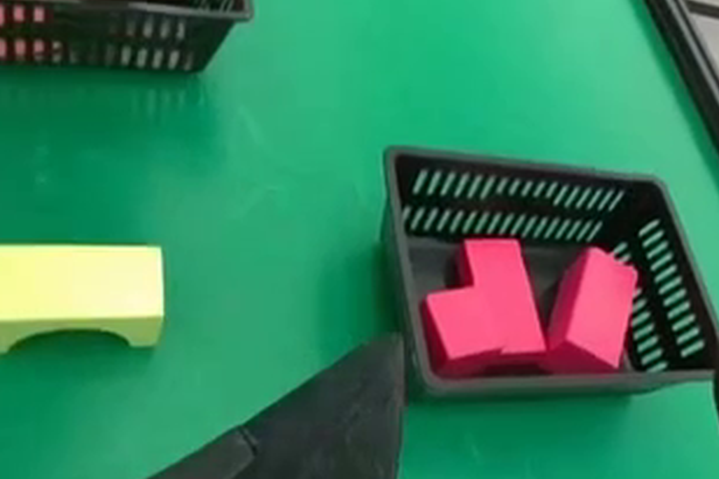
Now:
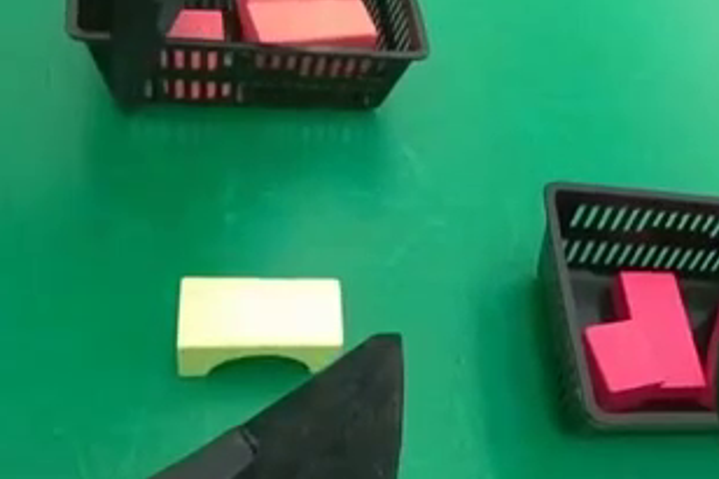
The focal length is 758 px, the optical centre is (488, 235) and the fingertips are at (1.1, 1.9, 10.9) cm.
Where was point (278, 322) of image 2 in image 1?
[90, 293]
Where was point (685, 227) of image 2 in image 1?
[528, 195]
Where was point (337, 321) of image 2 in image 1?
[159, 291]
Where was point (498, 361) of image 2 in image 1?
[336, 330]
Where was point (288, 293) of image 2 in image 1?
[101, 261]
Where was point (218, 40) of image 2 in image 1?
out of view
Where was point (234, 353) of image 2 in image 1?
[40, 327]
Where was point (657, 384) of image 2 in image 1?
[497, 350]
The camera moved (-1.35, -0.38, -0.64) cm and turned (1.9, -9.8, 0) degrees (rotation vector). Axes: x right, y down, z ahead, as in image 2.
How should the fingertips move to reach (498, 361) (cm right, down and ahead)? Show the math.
Same point in image 1: (336, 330)
Lens distortion: small
With the camera's turn undone = (336, 330) rotated by (-1.9, 9.8, 0) degrees = (467, 354)
Disparity in x = 467 − 498 = -31 px
Pixels from centre = 467 − 488 = -21 px
Depth = (focal length × move right − pixels from centre × move ahead) ÷ disparity = (758 × (-1.35) − (-21) × (-0.64)) ÷ (-31) = (-1023.3 − 13.44) ÷ (-31) = -1036.74 ÷ (-31) = 33.4 cm
Right of the camera = (x − centre x) × depth ÷ focal length = (498 − 488) × 33.4 ÷ 758 = 0.4 cm
Down from the camera = (y − centre y) × depth ÷ focal length = (361 − 235) × 33.4 ÷ 758 = 5.6 cm
From the fingertips = (right, down, depth) − fingertips = (0.4, 5.6, 33.4) − (1.1, 1.9, 10.9) = (-0.7, 3.7, 22.5) cm
Between the fingers? no
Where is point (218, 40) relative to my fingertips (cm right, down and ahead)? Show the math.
Same point in image 1: out of view, so can't triangulate
Estimated depth ≈ 32.4 cm
Right of the camera = (x − centre x) × depth ÷ focal length = (218 − 488) × 32.4 ÷ 758 = -11.5 cm
Down from the camera = (y − centre y) × depth ÷ focal length = (40 − 235) × 32.4 ÷ 758 = -8.3 cm
From the fingertips = (right, down, depth) − fingertips = (-11.5, -8.3, 32.4) − (1.1, 1.9, 10.9) = (-12.6, -10.2, 21.5) cm
Between the fingers? no
